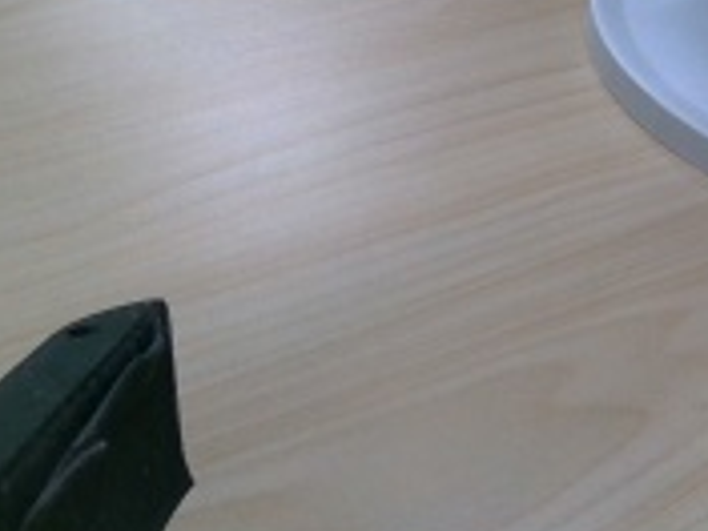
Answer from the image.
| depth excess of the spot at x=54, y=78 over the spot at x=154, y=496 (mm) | 212 |
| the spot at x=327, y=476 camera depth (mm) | 196 |
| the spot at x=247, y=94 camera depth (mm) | 296 |
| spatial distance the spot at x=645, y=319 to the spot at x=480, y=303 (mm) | 44 |
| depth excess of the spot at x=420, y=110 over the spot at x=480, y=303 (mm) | 58 |
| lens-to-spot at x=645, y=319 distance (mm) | 226 |
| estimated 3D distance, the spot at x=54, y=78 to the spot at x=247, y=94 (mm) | 66 |
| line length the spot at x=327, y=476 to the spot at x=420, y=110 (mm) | 138 |
